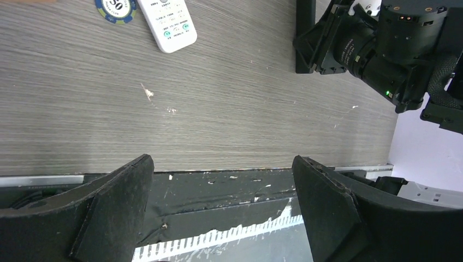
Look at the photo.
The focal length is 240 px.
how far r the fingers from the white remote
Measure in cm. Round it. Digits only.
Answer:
20
